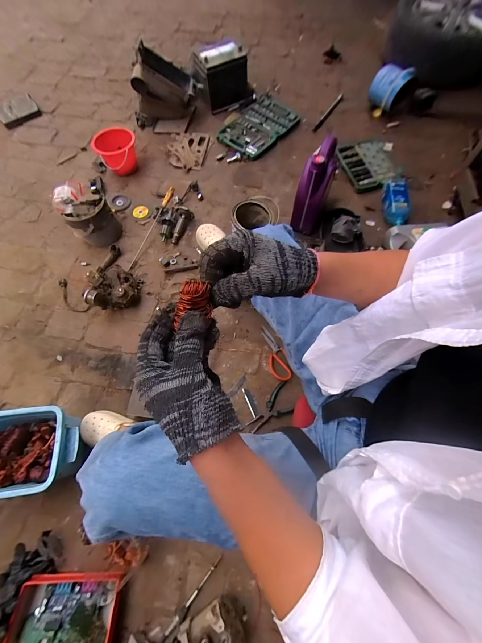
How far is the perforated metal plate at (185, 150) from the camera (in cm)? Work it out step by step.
Edge pixels: (166, 152), (207, 152)
Actual span ≈ 19.3 cm
Span in the image = 207 - 166 = 41 px
Focal length ≈ 270 px
Depth = focal length × actual span / span in the image = 270 × 19.3 / 41 = 127.1 cm
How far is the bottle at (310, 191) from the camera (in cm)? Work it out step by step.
Edge pixels: (332, 135), (299, 233)
Actual span ≈ 37.1 cm
Span in the image = √((332 - 299)² + (233 - 135)²) = 103 px
Depth = focal length × actual span / span in the image = 270 × 37.1 / 103 = 97.3 cm
